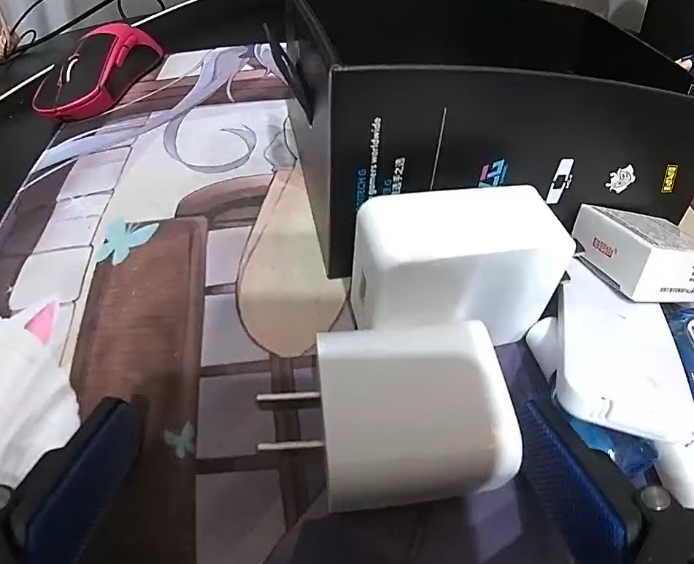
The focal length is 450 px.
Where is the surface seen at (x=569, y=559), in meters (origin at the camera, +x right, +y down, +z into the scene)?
(0.059, 0.072, 0.089)

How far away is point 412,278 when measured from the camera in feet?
0.33

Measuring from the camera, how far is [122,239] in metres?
0.16

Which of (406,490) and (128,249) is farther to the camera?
(128,249)

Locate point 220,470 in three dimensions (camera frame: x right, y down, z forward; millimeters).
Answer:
(-32, 49, 105)

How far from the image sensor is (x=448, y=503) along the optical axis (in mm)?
102

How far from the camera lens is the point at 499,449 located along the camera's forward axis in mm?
86

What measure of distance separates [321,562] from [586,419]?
69 millimetres

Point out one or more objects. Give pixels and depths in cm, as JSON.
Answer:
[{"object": "flat white adapter", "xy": [622, 363], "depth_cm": 10.0}, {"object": "open black box", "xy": [512, 137], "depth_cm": 11.9}, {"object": "small white carton", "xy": [651, 246], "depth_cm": 11.5}, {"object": "large white charger", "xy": [461, 261], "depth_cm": 10.0}, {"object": "printed desk mat", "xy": [155, 298], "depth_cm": 14.1}, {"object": "small white plug charger", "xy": [417, 414], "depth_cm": 9.0}]

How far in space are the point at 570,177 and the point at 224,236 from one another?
126mm

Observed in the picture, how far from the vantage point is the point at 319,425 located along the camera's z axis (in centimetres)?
11.5

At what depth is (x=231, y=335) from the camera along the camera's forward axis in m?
0.13

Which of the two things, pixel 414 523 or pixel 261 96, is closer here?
pixel 414 523

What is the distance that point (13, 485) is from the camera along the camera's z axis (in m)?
0.09

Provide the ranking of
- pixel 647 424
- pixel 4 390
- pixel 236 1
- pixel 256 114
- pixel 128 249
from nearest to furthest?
pixel 647 424 → pixel 4 390 → pixel 128 249 → pixel 256 114 → pixel 236 1

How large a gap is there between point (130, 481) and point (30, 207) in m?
0.15

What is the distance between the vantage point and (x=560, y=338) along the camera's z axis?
113 millimetres

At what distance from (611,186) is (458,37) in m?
0.12
